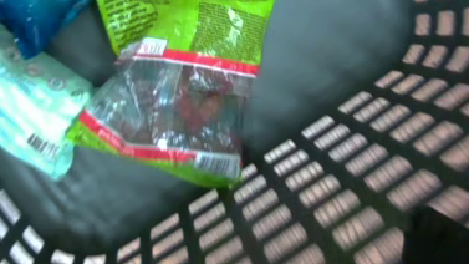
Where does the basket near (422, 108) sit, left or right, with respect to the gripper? Right
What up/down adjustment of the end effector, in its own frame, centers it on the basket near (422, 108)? Down: 5.9 cm
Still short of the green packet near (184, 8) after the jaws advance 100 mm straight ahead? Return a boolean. True
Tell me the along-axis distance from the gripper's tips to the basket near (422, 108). 16.1 cm
